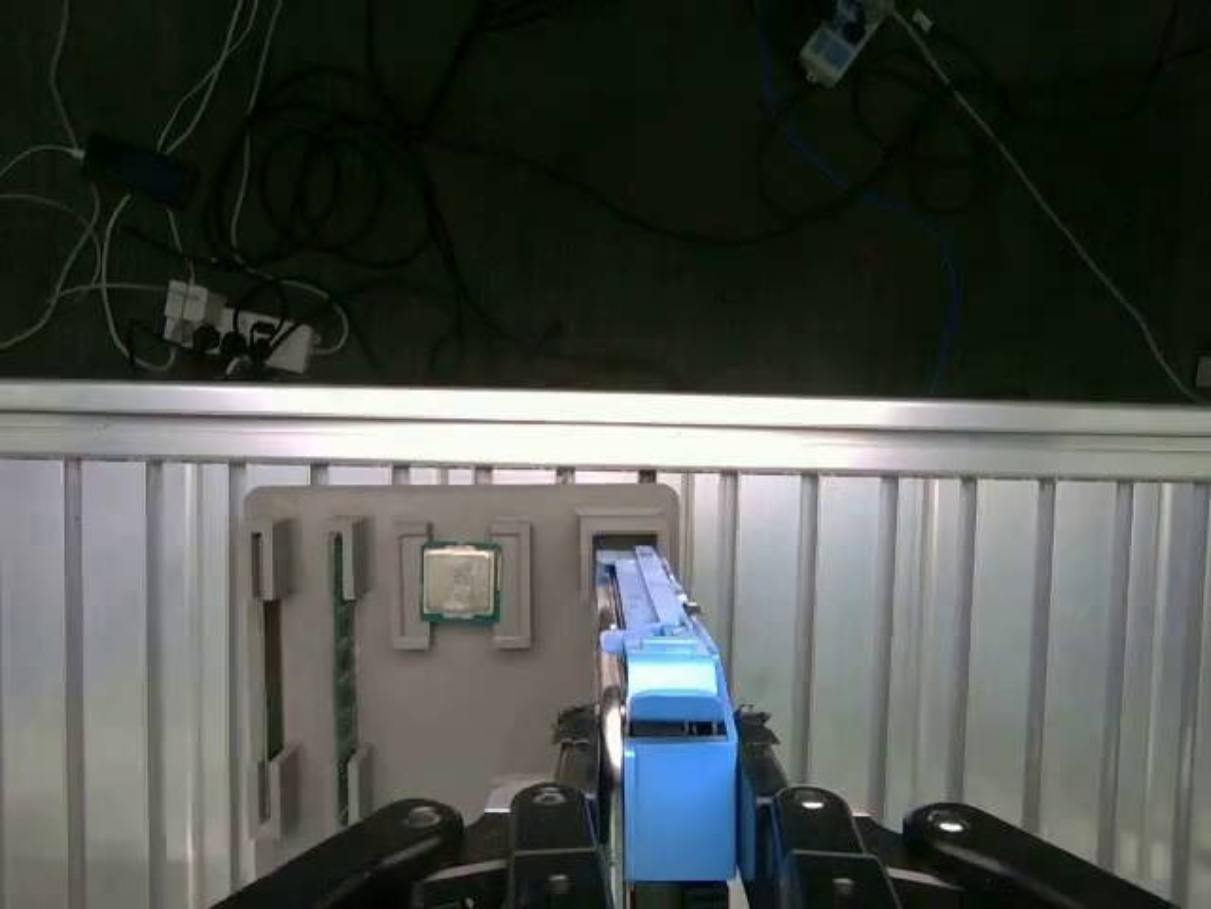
How far should the jaws open to grab the processor chip near (458, 582)?
=> around 3.5 centimetres
What is the Euclidean distance between the processor chip near (458, 582) and the disk near (672, 758)?
=> around 22.3 centimetres
Ranking the disk near (672, 758) and the grey parts holder near (462, 521) by distance from the camera, which comes out farther?
=> the grey parts holder
depth from camera for the processor chip near (458, 582)
=> around 34.1 centimetres
